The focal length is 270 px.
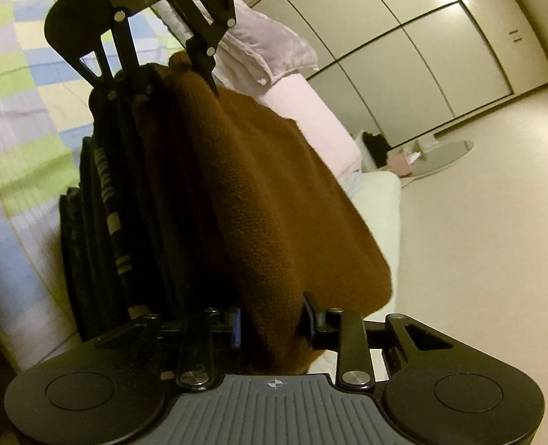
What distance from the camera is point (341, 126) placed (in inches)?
42.97

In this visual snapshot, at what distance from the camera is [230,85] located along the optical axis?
0.861 m

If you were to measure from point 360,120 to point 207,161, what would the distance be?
7.731 feet

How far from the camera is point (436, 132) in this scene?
6.398ft

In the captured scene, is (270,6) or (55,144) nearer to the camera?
(55,144)

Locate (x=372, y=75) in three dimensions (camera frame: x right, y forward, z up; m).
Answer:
(0.817, 1.949, 1.243)

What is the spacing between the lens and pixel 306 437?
0.038 m

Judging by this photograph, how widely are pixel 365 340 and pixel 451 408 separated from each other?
3.6cm

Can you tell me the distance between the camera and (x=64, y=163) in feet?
1.317

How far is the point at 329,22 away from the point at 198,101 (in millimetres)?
2442

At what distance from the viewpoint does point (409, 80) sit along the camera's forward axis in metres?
1.836

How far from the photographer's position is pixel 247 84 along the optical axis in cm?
85.1

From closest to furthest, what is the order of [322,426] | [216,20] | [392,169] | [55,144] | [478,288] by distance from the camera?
[322,426] < [216,20] < [55,144] < [478,288] < [392,169]

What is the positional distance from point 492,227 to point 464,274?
24.6 cm

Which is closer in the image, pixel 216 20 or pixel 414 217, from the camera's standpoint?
pixel 216 20

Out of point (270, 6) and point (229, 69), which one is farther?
point (270, 6)

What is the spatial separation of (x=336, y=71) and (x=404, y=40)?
0.668m

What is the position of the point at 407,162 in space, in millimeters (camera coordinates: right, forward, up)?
(851, 1576, 389)

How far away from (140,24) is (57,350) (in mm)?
1005

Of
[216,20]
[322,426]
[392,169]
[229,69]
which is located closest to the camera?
[322,426]

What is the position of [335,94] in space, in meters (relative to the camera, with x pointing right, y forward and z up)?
(0.527, 2.153, 1.122)

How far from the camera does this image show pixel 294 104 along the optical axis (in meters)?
0.904

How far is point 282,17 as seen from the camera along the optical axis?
6.453 feet
